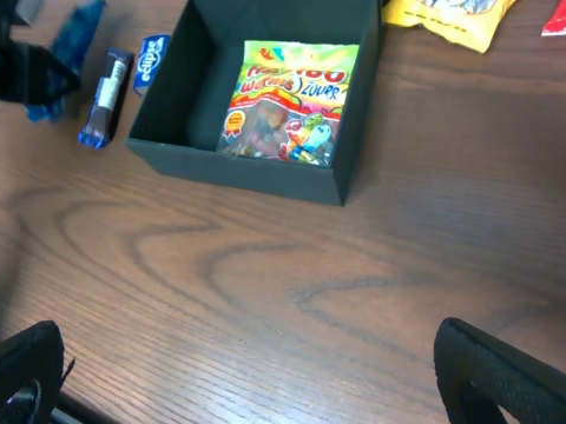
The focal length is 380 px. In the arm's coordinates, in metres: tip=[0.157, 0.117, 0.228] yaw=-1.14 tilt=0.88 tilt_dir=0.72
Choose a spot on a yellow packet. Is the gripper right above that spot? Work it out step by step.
Yellow packet: pixel (462, 19)
Where the gripper would land: (342, 364)
Offset right in the image ≈ 0.140 m
Offset up in the image ≈ 0.297 m
Image right, in the arm's axes = (cos(yaw), sin(yaw)) = (cos(-1.14), sin(-1.14)) = (0.418, -0.909)
Image up, in the arm's axes = (-sin(yaw), cos(yaw)) = (0.909, 0.418)
Move = offset right * image right + offset up * image up = 0.140 * (0.418, -0.909) + 0.297 * (0.909, 0.418) = (0.328, -0.003) m
New position = tip + move = (0.157, 0.117) + (0.328, -0.003) = (0.485, 0.114) m
Length of the move = sqrt(0.328^2 + (-0.003)^2) = 0.328 m
Lined up (within 0.02 m)? 0.328 >= 0.02, so no
